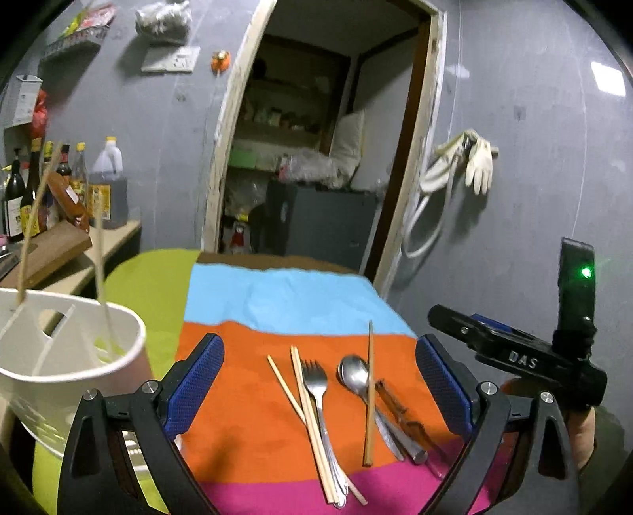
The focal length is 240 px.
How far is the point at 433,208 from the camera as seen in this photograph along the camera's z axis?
0.879 metres

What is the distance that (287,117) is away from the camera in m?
1.725

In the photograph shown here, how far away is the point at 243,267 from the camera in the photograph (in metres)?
0.438

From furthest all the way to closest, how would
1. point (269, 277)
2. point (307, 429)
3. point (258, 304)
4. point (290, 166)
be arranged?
point (290, 166), point (269, 277), point (258, 304), point (307, 429)

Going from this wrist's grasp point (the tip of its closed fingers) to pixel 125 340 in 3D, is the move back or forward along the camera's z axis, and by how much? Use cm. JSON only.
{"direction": "back", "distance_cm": 2.2}

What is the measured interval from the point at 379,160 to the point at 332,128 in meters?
0.728

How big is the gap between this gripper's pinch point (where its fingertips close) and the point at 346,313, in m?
0.255

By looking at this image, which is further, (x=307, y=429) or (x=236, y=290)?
(x=236, y=290)

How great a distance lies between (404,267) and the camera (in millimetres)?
1015

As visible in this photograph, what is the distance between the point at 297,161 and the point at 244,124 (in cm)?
85.9

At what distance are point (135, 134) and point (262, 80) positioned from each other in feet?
5.046

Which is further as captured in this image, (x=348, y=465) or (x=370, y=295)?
(x=370, y=295)

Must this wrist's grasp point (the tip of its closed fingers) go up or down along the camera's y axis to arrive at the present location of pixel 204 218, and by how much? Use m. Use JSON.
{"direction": "up", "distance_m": 0.185}

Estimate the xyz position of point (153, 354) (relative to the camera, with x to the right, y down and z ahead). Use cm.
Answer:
(-17.9, 9.4, 20.7)

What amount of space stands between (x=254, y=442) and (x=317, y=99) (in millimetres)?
2217

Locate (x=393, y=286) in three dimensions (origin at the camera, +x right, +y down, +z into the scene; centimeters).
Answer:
(33.9, 8.3, 105.1)

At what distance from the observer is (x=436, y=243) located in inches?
35.82

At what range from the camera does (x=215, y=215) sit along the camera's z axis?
0.687m

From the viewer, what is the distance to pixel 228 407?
189mm

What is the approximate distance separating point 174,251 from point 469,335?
1.641 feet

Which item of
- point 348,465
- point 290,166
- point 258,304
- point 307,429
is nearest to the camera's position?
point 348,465

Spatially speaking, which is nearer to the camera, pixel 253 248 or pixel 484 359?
pixel 484 359

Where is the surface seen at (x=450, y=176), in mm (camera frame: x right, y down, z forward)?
(468, -324, 727)

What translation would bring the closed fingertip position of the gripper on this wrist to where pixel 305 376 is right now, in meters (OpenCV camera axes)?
(-0.013, 0.080, 0.108)

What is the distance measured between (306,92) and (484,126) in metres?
1.576

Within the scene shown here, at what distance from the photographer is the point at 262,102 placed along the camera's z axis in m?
1.594

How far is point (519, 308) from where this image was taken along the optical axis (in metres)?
0.552
